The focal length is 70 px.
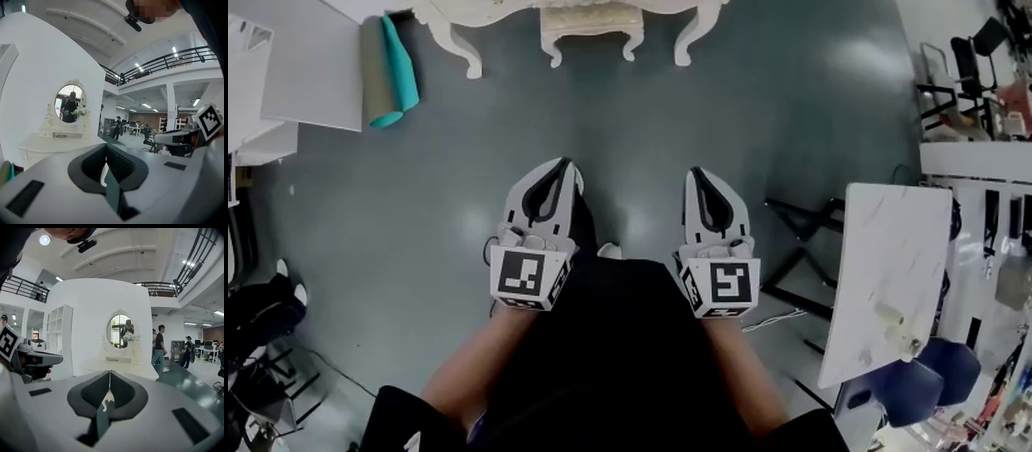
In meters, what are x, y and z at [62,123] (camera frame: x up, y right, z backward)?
(-0.156, -0.654, -0.730)

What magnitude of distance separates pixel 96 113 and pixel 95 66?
86.0 centimetres

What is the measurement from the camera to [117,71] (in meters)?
5.060

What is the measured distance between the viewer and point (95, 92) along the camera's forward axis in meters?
1.052

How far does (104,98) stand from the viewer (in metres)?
4.136

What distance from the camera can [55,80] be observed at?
655mm

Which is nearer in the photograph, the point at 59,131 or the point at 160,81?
the point at 59,131

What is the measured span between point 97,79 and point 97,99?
1.187ft

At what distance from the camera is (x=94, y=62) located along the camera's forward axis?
3.443 feet

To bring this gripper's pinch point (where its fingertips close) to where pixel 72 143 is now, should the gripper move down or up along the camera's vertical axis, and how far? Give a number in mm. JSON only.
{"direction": "down", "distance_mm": 293}

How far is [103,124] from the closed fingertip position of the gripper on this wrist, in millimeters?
4000

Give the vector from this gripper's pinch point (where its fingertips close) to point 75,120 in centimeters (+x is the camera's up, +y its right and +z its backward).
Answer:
(-6.4, -52.6, -74.8)

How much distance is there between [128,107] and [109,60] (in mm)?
4024

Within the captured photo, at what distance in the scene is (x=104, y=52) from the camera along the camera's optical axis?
12.600ft

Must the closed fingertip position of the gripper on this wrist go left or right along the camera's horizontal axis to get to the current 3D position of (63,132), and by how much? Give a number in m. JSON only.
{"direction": "left", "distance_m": 0.580}

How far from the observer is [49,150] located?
0.363 m

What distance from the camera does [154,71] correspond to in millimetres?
2302

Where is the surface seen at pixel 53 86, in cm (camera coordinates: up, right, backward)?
(33.5, -76.3, -64.3)

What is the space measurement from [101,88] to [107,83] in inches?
77.82

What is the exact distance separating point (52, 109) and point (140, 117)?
19.836 ft

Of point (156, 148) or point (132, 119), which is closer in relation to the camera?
point (156, 148)

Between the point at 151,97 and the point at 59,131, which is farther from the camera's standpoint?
the point at 151,97

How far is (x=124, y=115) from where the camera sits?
208.55 inches

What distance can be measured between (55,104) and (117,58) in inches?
189.44

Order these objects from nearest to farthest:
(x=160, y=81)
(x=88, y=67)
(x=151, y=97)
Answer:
(x=88, y=67)
(x=160, y=81)
(x=151, y=97)

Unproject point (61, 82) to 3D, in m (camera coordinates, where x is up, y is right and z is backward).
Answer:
(0.408, -0.680, -0.708)

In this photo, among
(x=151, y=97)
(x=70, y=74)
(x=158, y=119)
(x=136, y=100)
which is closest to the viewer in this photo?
(x=70, y=74)
